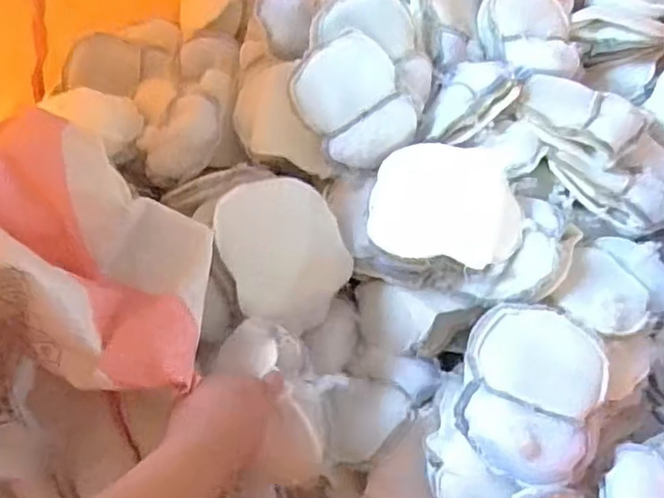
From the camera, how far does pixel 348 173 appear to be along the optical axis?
0.783 metres

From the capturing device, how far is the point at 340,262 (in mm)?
734

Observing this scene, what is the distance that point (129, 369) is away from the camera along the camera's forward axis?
0.545 metres

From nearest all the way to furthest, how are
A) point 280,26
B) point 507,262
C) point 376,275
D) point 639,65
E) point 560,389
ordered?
point 560,389 < point 507,262 < point 376,275 < point 280,26 < point 639,65

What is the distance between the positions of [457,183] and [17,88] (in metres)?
0.539

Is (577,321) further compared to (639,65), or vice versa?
(639,65)

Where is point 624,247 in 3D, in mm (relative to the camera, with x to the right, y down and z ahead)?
(341, -1, 724)

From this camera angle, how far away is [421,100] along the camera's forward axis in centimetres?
79.8

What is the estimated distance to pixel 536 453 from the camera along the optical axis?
583mm

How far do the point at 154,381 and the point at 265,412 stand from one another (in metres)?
0.100

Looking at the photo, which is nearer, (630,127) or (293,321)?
(293,321)

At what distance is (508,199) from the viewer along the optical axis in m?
0.708

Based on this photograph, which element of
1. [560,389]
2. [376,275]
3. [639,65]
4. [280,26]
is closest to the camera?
[560,389]

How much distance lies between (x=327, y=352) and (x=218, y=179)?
0.246 m

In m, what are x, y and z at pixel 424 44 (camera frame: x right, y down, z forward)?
(0.125, -0.277, 0.847)

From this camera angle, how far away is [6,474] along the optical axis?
554 mm

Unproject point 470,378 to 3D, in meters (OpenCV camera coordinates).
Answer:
(0.144, 0.134, 0.647)

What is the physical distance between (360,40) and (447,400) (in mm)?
435

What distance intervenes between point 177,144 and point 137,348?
1.084 ft

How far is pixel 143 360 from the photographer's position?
1.809ft

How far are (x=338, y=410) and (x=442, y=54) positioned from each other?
0.511 meters

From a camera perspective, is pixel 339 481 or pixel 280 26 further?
pixel 280 26

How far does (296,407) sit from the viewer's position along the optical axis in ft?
1.968
